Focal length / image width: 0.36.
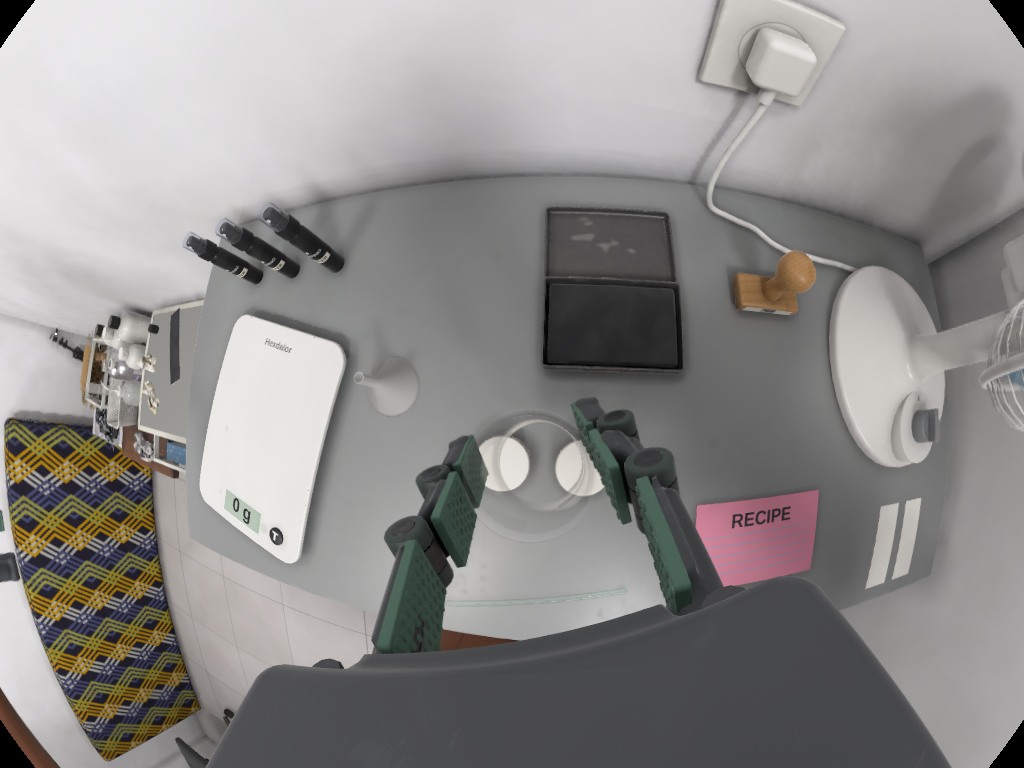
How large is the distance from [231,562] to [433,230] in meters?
1.700

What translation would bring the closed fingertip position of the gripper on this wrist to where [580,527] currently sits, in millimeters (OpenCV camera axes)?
(45, 78, 101)

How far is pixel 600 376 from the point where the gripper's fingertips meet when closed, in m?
0.135

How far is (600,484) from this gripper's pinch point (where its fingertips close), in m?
0.109

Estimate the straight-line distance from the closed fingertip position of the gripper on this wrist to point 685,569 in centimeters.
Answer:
10.9

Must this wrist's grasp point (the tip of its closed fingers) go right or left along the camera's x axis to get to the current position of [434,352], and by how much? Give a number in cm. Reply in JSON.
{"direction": "left", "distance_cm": 7.2}

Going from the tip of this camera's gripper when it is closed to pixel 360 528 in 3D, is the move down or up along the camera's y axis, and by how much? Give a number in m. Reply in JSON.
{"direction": "down", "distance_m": 0.095}

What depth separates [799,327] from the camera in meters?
0.260

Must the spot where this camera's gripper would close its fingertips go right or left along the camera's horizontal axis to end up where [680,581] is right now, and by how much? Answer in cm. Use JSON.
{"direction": "right", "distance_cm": 2.5}

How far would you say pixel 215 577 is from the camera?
1160 millimetres

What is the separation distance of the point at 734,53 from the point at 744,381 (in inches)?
9.75

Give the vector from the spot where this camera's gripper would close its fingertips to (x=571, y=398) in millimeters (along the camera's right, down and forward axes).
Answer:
(38, -22, 114)

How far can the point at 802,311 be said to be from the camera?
10.26 inches

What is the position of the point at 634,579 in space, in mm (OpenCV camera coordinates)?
(98, 157, 256)

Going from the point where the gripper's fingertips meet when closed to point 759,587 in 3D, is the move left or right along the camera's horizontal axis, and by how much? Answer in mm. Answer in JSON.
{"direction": "right", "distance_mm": 24}

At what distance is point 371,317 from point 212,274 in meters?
0.288

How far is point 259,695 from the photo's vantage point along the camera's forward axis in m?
0.034

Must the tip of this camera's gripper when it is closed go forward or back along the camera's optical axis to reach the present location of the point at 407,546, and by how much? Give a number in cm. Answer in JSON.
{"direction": "back", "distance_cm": 6.4}

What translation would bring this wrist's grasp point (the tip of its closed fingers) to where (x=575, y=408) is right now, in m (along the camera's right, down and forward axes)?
(0.022, -0.022, 0.005)

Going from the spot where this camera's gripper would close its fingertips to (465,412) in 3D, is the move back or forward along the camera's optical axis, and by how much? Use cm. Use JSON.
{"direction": "forward", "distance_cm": 12.4}
